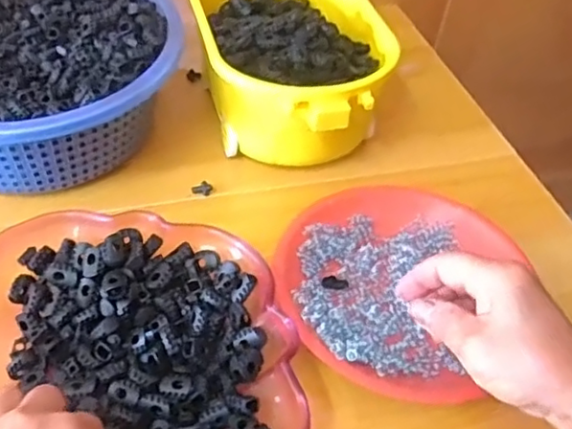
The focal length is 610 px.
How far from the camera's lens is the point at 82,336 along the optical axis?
1.320ft

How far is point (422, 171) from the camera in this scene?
0.598 m

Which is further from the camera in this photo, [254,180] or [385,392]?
[254,180]

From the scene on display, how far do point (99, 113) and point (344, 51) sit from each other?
0.227 metres

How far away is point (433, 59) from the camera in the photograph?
0.726 m

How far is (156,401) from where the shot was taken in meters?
0.377

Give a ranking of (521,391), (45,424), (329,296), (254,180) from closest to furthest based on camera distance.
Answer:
1. (45,424)
2. (521,391)
3. (329,296)
4. (254,180)

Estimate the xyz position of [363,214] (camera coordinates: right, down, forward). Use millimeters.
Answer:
(65, 0, 529)

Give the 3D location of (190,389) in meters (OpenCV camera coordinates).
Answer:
(-0.062, 0.112, 0.389)

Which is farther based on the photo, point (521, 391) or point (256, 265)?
point (256, 265)

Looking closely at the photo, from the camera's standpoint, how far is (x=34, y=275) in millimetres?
426

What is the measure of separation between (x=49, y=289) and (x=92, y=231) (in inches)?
2.05

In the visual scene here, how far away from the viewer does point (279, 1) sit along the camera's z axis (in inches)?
25.41

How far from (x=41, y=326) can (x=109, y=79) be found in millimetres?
200

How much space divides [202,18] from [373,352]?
1.071 feet

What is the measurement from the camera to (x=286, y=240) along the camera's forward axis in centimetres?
49.2

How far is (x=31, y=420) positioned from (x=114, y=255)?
5.72 inches

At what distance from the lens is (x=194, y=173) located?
0.598m

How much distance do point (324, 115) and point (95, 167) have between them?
201 millimetres

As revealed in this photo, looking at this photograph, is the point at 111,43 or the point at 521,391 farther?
the point at 111,43

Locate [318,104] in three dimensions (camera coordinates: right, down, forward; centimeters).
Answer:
(2.5, -8.8, 49.8)

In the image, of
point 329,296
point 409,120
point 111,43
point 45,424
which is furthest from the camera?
point 409,120

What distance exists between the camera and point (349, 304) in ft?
1.525
